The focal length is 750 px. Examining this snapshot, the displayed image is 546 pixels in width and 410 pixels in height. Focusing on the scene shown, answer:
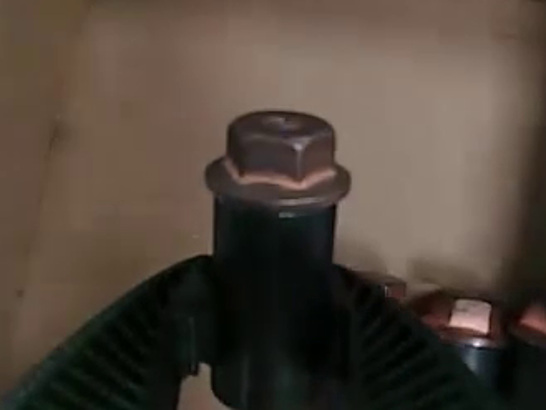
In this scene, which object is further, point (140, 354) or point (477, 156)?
point (477, 156)

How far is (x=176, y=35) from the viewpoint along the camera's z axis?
19.5cm

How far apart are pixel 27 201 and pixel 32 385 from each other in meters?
0.101

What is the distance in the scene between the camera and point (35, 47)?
0.595 feet

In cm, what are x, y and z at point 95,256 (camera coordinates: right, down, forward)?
(-4.6, 1.3, 19.7)

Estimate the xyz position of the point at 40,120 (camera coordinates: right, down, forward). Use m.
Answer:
(-0.059, -0.022, 0.191)

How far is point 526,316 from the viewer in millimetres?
162

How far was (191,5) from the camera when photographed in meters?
0.194

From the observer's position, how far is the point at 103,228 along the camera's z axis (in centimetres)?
19.7

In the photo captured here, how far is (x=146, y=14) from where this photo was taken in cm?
19.6

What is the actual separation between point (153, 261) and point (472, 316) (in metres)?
0.082

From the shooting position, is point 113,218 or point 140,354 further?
point 113,218

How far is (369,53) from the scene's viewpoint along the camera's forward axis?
0.187m

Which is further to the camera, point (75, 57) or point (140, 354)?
point (75, 57)

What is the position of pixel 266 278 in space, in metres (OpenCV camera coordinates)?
(-0.001, 0.012, 0.121)

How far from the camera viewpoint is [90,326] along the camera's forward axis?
113 millimetres

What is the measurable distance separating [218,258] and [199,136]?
2.92 inches

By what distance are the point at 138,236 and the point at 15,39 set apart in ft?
0.187

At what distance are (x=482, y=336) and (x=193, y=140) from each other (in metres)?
0.086

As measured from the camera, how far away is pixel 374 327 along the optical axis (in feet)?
0.385

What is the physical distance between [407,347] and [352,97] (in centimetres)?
9.1
